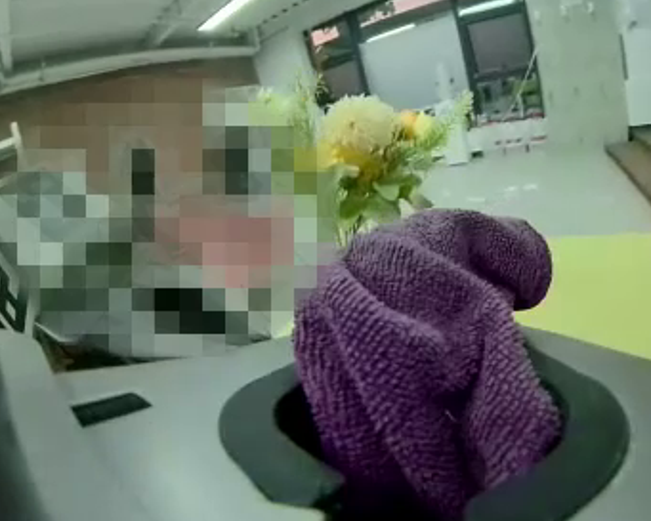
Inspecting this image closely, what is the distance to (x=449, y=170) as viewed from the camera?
10.770 ft

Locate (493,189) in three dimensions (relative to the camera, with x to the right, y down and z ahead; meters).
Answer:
(1.583, -0.625, 2.383)

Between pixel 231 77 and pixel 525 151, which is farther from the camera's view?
pixel 231 77

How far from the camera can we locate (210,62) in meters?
4.163

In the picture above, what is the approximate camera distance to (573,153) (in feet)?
7.279

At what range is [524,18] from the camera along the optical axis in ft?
6.900

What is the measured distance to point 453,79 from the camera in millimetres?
2990

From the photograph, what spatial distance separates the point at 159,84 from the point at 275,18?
227.6 cm

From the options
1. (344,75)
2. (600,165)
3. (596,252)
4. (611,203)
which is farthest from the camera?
(344,75)

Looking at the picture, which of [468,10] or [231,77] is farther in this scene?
[231,77]

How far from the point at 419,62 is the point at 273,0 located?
7.808 feet

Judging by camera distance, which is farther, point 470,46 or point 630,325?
point 470,46

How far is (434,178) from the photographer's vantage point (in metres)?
3.272

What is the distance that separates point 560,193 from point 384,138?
2457 millimetres

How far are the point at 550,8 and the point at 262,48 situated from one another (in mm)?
4775

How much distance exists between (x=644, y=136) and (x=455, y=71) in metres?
2.588

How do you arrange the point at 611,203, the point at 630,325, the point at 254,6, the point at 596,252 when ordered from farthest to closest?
the point at 254,6 → the point at 611,203 → the point at 596,252 → the point at 630,325

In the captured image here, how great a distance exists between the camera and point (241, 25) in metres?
3.973

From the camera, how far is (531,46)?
225.7 cm

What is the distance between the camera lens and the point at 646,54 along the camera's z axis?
1.153 metres

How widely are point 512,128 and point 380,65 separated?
2272 mm

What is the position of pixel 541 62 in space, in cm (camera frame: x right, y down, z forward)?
(212.8, -198.3, 190.6)

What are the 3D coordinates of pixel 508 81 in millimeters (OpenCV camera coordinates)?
(2270, -2261, 2690)
